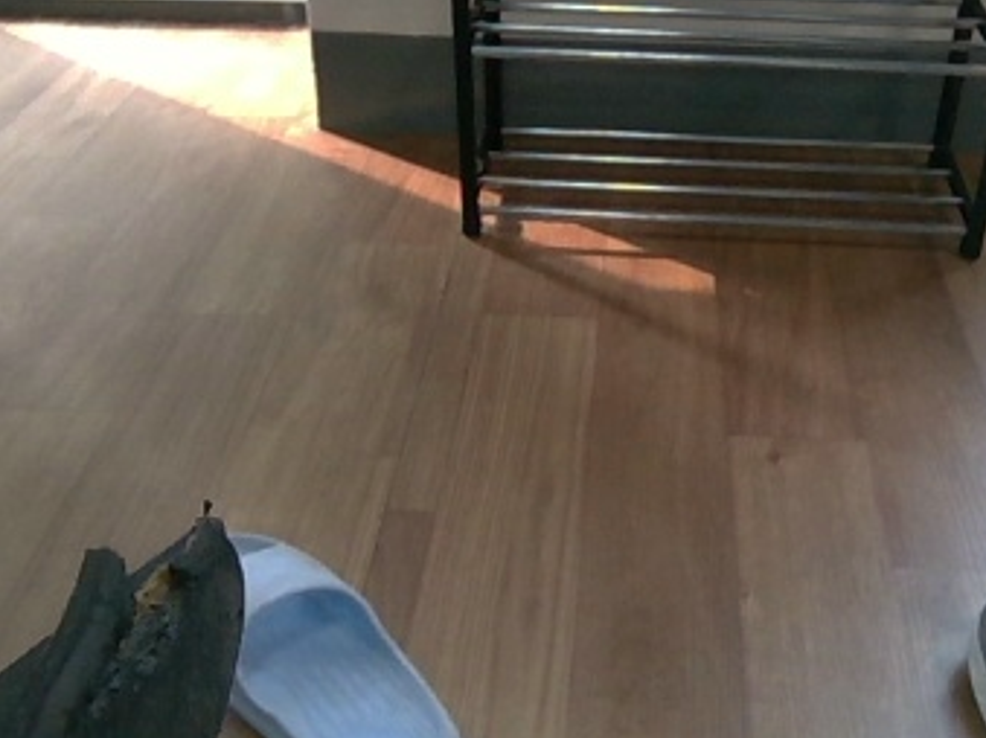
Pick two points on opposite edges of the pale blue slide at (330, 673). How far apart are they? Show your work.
Actual size ≈ 8.7 cm
Endpoints: (266, 736), (381, 625)
Size in the image = √((381 - 266)² + (736 - 625)²) = 160 px
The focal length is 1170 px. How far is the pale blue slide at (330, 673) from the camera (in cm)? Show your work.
Distance from the camera = focal length · actual size / size in the image = 1170 · 8.7 / 160 = 63.6 cm
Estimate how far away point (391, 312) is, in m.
1.026
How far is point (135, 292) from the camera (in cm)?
104.8
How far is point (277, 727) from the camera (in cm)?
65.3
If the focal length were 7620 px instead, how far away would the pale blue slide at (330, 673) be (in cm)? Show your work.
Distance from the camera = focal length · actual size / size in the image = 7620 · 8.7 / 160 = 414.3 cm
